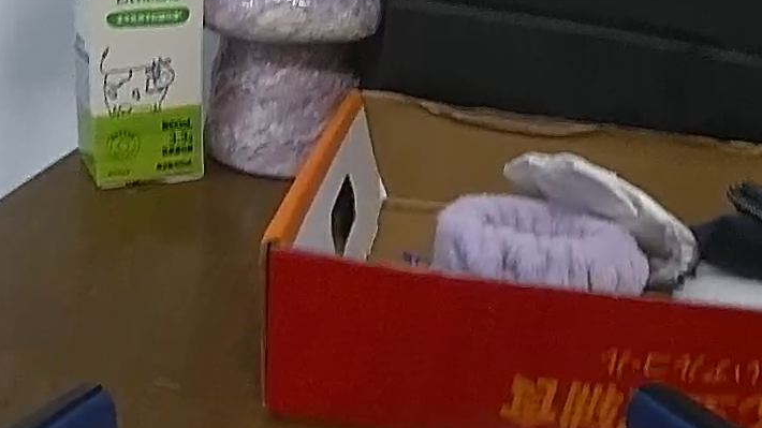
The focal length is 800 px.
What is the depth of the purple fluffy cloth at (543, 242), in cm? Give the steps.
Physical size ≈ 9.2 cm
Opposite edges: (435, 228), (646, 256)
Apparent size = sqrt((646 - 435)^2 + (256 - 228)^2) = 213 px
Depth = focal length * physical size / apparent size = 800 * 9.2 / 213 = 34.6 cm
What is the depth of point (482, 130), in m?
0.47
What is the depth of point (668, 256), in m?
0.35
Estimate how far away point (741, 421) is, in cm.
26.5
